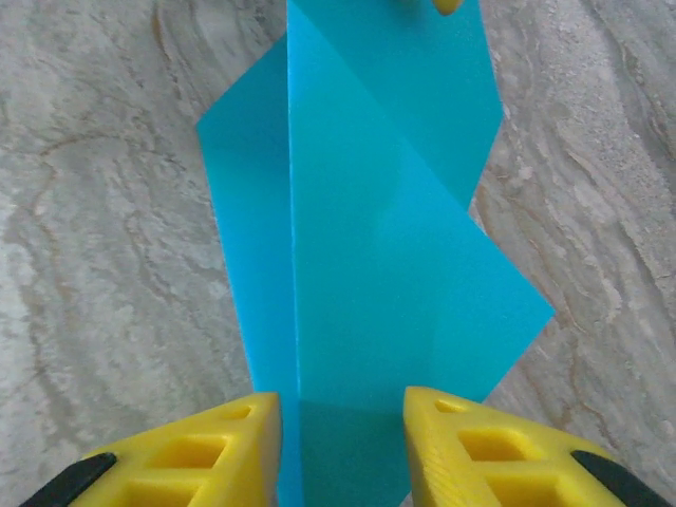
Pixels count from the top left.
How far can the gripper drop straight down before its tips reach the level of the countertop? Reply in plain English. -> I'd estimate 0.8 inches.
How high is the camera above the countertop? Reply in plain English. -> It's 4.5 inches up.
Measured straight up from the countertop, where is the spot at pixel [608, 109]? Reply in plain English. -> Its height is 0.0 inches.
